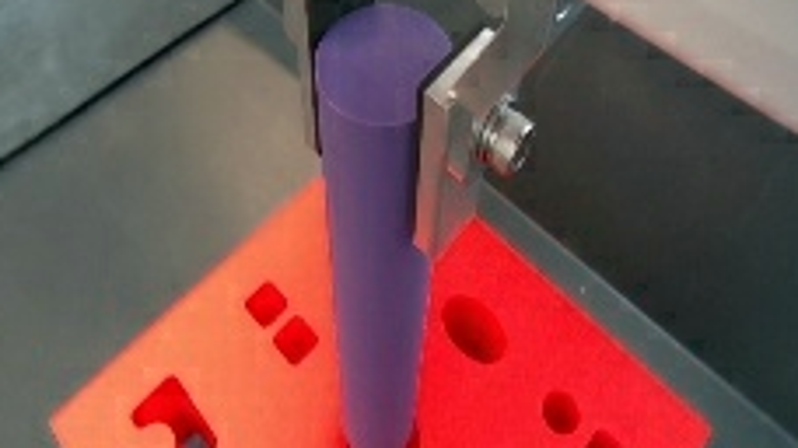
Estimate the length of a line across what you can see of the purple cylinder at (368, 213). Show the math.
True size ≈ 13.7 cm
Endpoints: (348, 437), (387, 5)
Apparent size = √((387 − 348)² + (437 − 5)²) = 434 px
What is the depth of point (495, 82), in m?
0.112
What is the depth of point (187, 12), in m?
0.492
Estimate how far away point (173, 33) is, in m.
0.485
